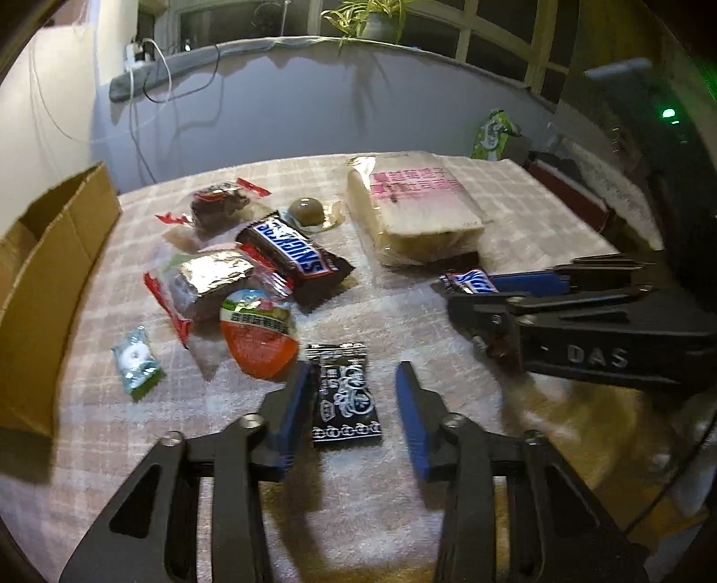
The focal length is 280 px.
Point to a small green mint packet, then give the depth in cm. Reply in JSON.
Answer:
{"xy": [137, 363], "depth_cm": 11.1}

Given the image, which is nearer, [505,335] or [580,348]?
[580,348]

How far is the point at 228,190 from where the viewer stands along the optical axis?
0.623 ft

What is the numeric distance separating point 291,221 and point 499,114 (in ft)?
2.881

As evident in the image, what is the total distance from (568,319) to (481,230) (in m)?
0.125

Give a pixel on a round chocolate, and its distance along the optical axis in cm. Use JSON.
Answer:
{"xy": [306, 210], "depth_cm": 20.0}

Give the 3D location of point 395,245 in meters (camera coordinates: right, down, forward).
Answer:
(0.026, -0.033, 0.168)

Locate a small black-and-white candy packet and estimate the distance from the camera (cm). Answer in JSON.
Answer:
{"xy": [346, 393], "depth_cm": 11.4}

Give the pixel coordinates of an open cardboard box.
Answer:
[41,278]

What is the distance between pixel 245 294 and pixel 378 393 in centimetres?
8.1

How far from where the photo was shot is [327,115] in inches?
24.12

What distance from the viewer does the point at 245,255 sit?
144mm

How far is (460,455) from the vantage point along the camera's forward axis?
6.0cm

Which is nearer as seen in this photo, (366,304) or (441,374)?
(441,374)

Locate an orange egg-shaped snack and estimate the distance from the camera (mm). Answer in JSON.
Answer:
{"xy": [256, 332], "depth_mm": 122}

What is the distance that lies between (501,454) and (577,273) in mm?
123

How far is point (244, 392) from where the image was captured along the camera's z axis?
0.117m

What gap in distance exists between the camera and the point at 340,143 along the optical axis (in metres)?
0.686

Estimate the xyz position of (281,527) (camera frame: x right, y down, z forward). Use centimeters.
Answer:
(-2.8, 9.1, 7.9)

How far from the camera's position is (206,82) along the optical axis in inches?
17.11

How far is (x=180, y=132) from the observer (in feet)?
1.651

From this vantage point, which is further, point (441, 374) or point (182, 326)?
point (441, 374)
